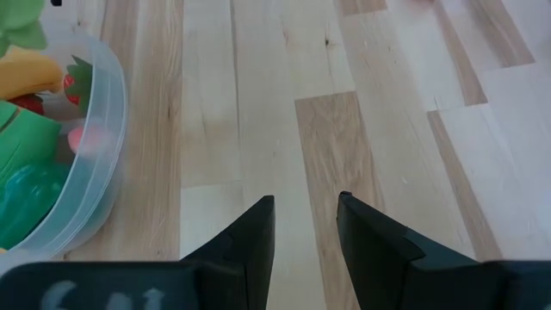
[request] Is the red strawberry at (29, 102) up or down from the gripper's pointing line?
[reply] up
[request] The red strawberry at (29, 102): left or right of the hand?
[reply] left
